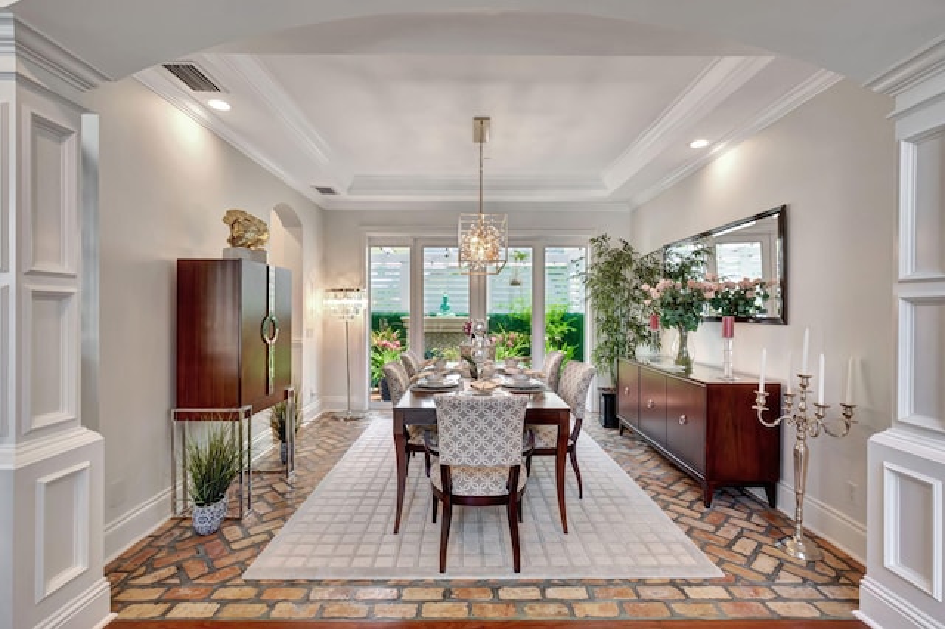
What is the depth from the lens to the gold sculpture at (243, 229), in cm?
310.5
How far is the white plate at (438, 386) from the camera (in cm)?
301.4
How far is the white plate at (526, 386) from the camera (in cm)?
302.3
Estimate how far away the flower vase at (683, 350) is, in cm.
370.1
